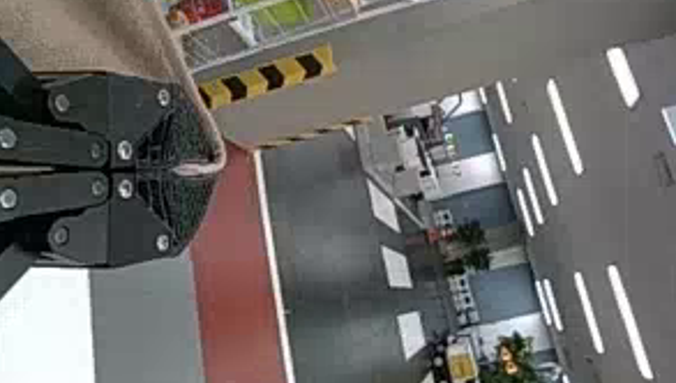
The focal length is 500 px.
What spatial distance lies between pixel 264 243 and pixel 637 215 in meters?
3.47

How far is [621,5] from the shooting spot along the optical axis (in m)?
2.21

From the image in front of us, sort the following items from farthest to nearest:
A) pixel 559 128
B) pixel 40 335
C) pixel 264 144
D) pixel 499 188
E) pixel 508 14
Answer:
pixel 499 188 → pixel 559 128 → pixel 264 144 → pixel 508 14 → pixel 40 335

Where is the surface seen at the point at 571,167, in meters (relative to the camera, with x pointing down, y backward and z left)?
(-0.325, -6.519, -3.157)

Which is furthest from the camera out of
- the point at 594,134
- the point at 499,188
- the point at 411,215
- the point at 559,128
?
the point at 499,188

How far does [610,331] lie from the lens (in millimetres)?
6715

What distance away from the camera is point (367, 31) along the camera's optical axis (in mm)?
2236

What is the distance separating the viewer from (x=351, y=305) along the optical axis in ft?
15.17

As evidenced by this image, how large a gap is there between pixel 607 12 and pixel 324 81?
141.1 centimetres

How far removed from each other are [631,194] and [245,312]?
3727 millimetres

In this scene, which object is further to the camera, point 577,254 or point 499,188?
point 499,188

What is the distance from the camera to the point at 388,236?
7.39m

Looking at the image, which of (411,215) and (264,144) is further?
(411,215)

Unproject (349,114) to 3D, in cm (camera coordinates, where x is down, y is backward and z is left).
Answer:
(-44.7, -287.8, -7.1)

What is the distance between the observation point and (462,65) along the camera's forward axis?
253.5 centimetres

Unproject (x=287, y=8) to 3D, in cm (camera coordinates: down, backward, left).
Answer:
(-63.7, -172.7, 17.4)

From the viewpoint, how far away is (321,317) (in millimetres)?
3769

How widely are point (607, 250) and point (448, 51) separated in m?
4.58

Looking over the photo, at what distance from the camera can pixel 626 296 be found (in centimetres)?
547.0

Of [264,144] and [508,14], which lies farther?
[264,144]

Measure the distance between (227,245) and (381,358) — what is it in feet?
10.15

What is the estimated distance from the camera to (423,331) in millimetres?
8183

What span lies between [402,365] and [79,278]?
5889 mm
